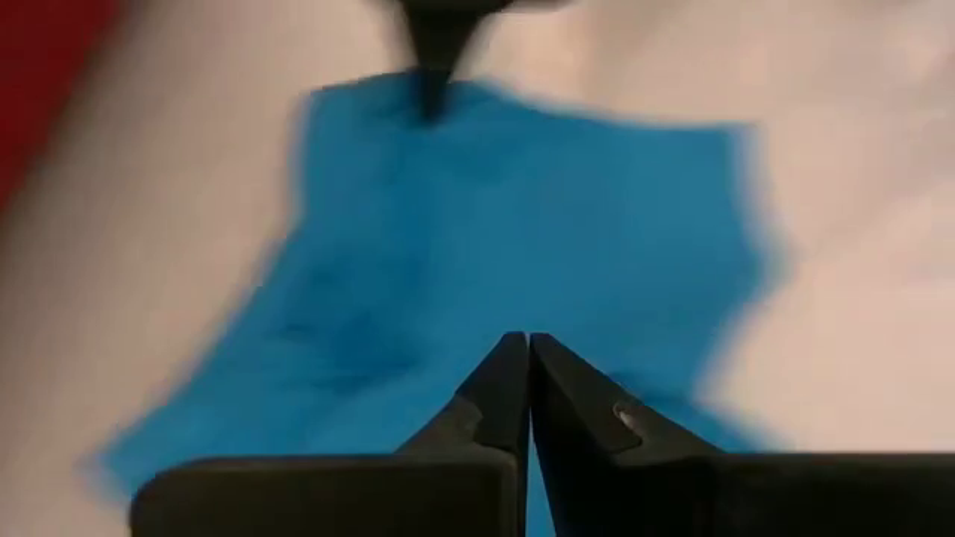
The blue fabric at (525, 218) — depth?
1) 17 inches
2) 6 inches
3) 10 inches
3
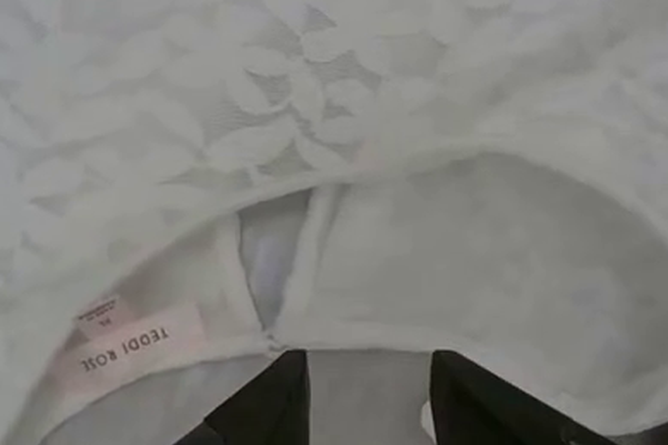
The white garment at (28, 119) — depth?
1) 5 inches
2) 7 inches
2
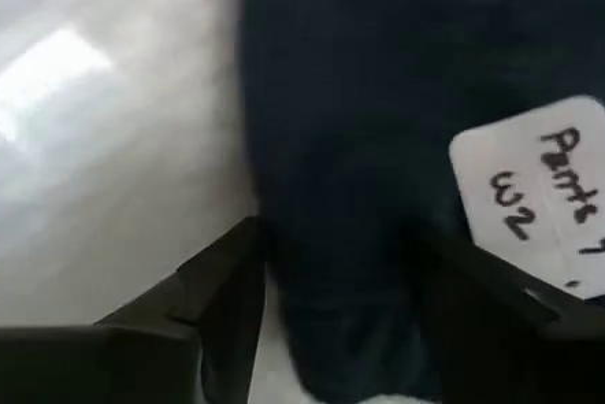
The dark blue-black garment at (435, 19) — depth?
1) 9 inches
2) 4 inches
2
